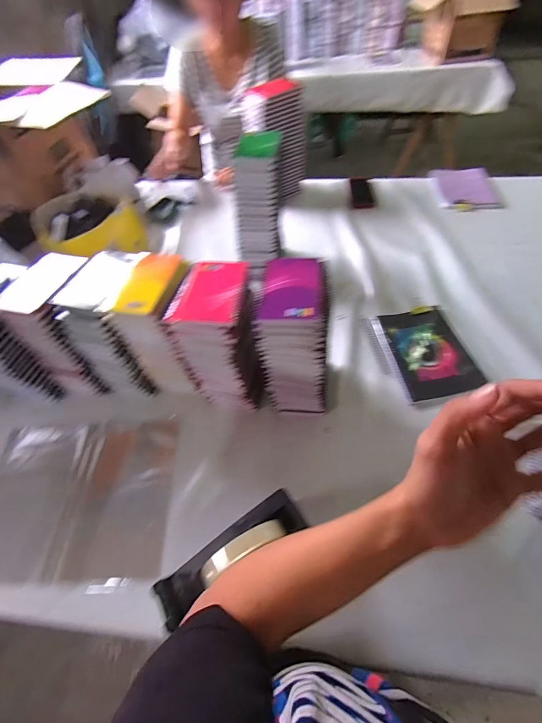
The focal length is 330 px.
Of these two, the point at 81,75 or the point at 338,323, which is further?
the point at 81,75

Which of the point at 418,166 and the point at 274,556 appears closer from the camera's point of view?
the point at 274,556

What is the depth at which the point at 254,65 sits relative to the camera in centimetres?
104.2

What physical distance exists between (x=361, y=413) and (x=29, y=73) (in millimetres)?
1392

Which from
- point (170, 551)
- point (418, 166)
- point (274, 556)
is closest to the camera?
point (274, 556)

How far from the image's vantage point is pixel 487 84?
162.4 cm

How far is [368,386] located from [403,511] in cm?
42.6

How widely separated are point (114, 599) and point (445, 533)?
477 mm

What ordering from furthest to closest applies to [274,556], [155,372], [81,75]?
1. [81,75]
2. [155,372]
3. [274,556]

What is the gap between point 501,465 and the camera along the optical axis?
0.747 ft

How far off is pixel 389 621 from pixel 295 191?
107.4cm

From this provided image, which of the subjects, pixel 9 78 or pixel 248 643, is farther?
pixel 9 78

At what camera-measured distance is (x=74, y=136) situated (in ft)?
3.421

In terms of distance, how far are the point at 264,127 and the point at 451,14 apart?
144.5 centimetres

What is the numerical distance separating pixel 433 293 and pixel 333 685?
28.77 inches

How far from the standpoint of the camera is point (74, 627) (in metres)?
0.451

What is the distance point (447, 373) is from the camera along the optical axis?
615 mm

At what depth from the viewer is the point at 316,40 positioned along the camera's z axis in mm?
1853

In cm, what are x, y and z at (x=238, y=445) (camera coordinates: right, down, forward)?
(-5.5, 14.6, 57.3)

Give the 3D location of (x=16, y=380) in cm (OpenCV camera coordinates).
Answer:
(-45.4, 3.5, 59.7)

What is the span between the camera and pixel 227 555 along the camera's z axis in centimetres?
37.4

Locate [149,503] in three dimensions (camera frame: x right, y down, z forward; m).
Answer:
(-0.194, 0.228, 0.532)

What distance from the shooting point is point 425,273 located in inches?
30.83
